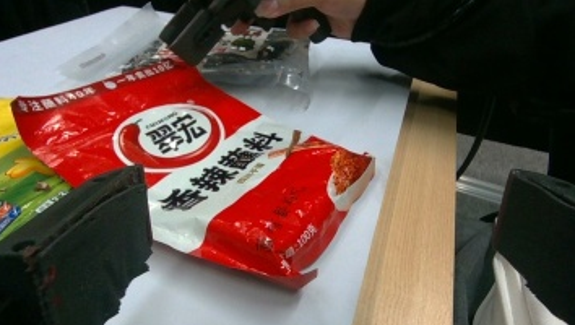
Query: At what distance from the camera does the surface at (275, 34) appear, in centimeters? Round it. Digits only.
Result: 40
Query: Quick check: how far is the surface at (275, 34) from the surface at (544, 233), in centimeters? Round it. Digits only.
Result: 37
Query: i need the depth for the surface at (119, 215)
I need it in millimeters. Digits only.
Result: 73
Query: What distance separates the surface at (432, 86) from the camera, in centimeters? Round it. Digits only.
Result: 44
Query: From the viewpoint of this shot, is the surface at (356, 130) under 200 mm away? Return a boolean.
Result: False
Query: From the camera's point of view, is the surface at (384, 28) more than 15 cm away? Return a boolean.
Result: True
